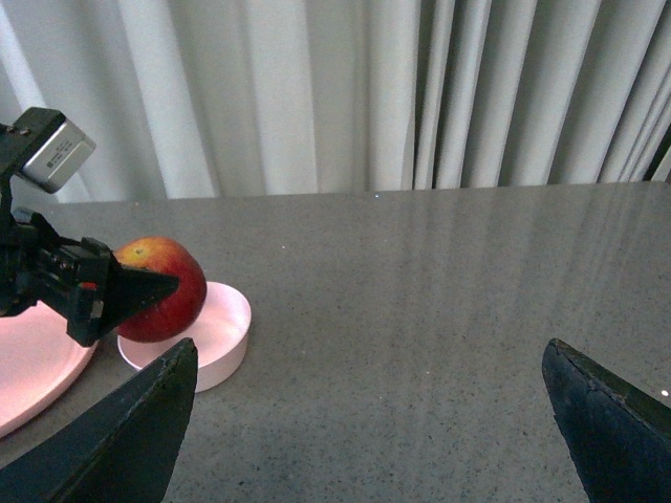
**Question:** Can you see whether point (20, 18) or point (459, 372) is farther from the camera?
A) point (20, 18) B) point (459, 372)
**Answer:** A) point (20, 18)

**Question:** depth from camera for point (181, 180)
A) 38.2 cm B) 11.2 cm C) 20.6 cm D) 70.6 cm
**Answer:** D) 70.6 cm

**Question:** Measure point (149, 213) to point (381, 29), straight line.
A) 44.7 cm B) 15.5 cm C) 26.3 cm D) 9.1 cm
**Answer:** A) 44.7 cm

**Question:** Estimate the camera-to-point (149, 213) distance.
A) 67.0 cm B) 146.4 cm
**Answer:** A) 67.0 cm

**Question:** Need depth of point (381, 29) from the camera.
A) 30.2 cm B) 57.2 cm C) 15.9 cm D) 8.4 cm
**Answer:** B) 57.2 cm

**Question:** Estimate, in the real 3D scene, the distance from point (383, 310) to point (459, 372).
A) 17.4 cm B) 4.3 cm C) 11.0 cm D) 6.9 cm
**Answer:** C) 11.0 cm

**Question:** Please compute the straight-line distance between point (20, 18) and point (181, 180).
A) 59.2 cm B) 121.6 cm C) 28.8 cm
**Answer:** C) 28.8 cm

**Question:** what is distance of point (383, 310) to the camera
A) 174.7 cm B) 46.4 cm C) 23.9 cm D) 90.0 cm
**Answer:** B) 46.4 cm

